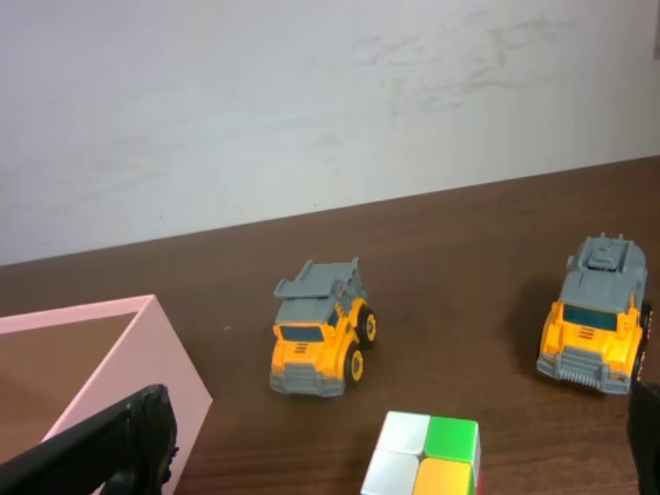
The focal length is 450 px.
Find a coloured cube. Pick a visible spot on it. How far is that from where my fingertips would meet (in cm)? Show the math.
Where the fingertips would meet: pixel (388, 409), depth ≈ 9.5 cm
Coloured cube: pixel (428, 451), depth ≈ 22.0 cm
Forward = object depth − fingertip depth = 22.0 − 9.5 = 12.5 cm
Right of the fingertips ≈ 2.0 cm
Down from the fingertips ≈ 6.7 cm
Straight-line distance = √(forward² + right² + down²) = √(12.5² + 2.0² + 6.7²) = 14.3 cm
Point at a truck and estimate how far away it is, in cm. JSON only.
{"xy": [325, 322], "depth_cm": 30.7}
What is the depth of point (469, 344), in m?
0.353
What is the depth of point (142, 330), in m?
0.277
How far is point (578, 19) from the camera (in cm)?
52.9
